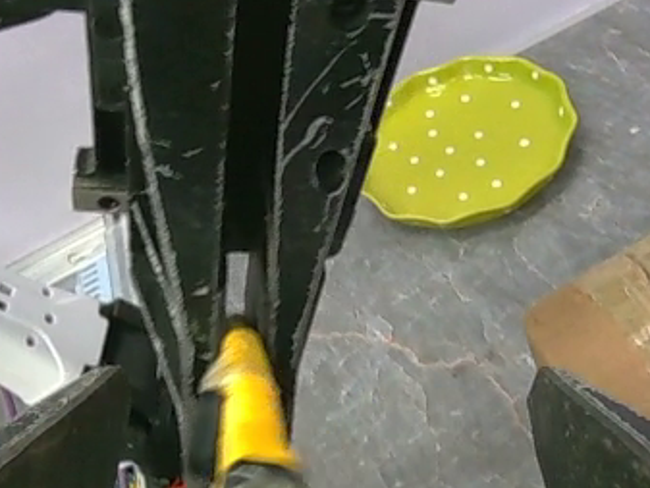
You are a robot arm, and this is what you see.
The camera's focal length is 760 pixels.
measured depth of the spot at (514,388) (inches) ... 20
front-most of the spot at (93,284), the spot at (645,180) ... spot at (645,180)
camera-to-green plate near (467,134) distance (inches) ... 26
depth at the spot at (357,108) (inches) ... 6
nearer item, the spot at (68,346) vs the spot at (8,257) ... spot at (68,346)
